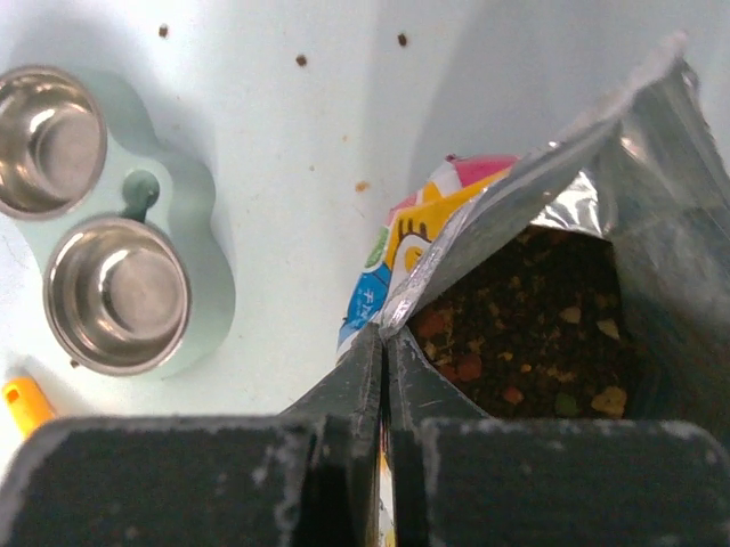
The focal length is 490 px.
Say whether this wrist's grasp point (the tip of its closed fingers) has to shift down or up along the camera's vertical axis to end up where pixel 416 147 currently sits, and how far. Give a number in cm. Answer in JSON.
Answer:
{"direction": "up", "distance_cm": 12.9}

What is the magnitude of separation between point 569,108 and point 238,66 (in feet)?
0.97

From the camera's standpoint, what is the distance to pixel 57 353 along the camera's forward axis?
0.49m

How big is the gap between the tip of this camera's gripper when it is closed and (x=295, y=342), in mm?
315

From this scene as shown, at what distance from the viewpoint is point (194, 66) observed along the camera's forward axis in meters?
0.46

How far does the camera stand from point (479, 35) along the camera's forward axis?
0.42m

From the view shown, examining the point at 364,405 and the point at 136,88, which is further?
the point at 136,88

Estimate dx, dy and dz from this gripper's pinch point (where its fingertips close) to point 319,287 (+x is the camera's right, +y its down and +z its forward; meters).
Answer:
(-0.046, -0.005, 0.299)

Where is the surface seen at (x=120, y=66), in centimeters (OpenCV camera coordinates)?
(-23.1, -19.6, 47.2)

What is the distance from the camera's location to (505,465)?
3.2cm

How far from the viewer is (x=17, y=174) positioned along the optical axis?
463 mm

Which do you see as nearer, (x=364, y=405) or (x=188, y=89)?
(x=364, y=405)

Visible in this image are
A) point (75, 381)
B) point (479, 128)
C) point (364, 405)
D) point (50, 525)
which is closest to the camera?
point (50, 525)

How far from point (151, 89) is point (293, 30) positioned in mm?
146

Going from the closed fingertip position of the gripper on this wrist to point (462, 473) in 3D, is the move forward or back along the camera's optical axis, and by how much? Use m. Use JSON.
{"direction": "back", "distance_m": 0.118}

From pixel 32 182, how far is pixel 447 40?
0.40 metres

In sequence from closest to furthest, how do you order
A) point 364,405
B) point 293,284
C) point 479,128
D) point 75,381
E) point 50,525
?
1. point 50,525
2. point 364,405
3. point 479,128
4. point 293,284
5. point 75,381

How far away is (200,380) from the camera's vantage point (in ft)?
1.54

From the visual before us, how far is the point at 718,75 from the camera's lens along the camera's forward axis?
0.39 meters

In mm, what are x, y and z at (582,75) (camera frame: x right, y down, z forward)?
(184, -168, 406)

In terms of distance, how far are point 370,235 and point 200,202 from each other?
0.15 meters

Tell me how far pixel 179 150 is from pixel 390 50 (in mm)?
215

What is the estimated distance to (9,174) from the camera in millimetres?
458

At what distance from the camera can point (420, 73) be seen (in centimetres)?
42.7

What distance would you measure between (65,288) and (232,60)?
9.90 inches

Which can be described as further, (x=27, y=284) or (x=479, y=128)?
(x=27, y=284)

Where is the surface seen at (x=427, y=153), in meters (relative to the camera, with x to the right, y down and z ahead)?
(0.055, -0.105, 0.428)
